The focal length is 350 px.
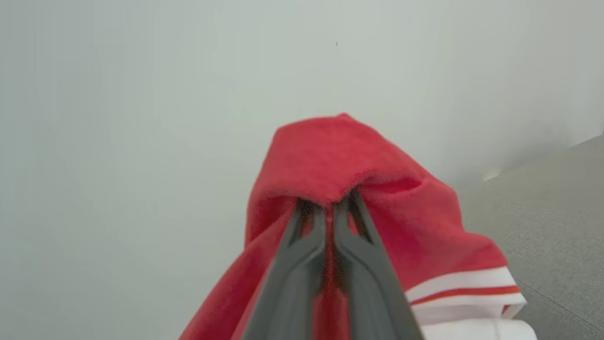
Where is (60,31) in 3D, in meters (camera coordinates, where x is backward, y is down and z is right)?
(-0.452, -0.178, -0.309)

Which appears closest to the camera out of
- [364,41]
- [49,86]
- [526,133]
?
[49,86]

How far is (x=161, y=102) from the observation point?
540mm

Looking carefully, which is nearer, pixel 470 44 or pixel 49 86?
pixel 49 86

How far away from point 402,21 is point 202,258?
2.005 feet

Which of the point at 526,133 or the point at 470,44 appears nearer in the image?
the point at 470,44

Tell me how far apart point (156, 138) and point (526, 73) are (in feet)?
3.25

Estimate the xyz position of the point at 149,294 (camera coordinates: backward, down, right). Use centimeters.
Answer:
(-64.2, 22.4, -27.3)

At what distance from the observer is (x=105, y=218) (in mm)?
560

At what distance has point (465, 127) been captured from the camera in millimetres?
908

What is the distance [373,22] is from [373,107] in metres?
0.17

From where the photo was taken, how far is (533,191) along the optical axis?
0.58 meters

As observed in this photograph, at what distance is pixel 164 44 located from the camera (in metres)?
0.51

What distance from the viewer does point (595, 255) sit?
17.13 inches

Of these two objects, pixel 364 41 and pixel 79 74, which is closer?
pixel 79 74

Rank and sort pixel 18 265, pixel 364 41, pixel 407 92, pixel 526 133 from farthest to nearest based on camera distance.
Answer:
pixel 526 133, pixel 407 92, pixel 364 41, pixel 18 265

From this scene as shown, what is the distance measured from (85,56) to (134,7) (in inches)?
3.66

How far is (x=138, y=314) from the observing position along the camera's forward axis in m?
0.65

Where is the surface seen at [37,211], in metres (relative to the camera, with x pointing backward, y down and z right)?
(-0.512, 0.060, -0.378)

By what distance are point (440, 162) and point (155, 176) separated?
69.1 cm

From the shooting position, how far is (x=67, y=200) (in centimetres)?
52.5

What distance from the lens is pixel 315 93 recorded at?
2.165ft

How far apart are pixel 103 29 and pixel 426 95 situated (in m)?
0.65
